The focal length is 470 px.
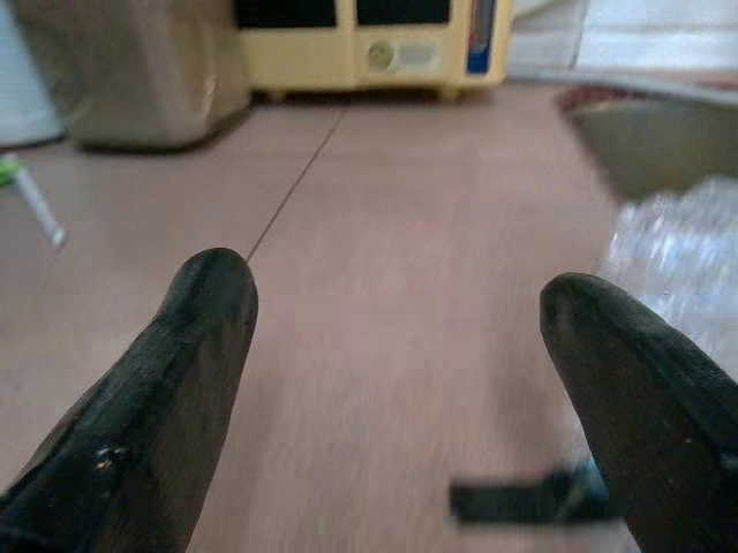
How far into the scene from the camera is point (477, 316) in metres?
0.186

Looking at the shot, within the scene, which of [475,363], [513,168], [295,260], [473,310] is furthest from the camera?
[513,168]

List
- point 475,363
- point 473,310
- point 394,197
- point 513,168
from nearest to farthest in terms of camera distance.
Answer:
point 475,363 < point 473,310 < point 394,197 < point 513,168

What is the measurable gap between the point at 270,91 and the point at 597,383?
14.94 inches

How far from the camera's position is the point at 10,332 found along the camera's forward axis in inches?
7.08

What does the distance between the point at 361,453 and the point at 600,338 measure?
0.084 metres

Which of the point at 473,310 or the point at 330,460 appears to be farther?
the point at 473,310

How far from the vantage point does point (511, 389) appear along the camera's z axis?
154mm

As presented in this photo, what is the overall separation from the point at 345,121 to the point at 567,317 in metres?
0.308

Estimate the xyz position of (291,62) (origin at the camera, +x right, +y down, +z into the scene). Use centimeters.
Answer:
(-6.5, -16.8, 36.7)

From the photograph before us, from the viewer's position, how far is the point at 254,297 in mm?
102

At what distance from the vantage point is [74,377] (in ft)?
0.532

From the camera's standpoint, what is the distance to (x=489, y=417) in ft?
0.479

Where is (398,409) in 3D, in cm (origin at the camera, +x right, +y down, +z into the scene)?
(0.8, 4.4, 15.0)

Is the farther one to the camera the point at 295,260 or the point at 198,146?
the point at 198,146

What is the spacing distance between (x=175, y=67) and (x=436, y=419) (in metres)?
0.261

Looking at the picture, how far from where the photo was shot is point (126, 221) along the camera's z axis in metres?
0.245

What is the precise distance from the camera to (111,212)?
0.828ft

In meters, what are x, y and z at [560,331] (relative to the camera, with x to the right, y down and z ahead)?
(0.038, 0.012, 0.094)

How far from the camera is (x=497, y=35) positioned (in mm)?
351

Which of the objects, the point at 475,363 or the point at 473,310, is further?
the point at 473,310

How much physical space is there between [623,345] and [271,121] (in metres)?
0.344

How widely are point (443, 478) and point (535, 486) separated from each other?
2.5 centimetres
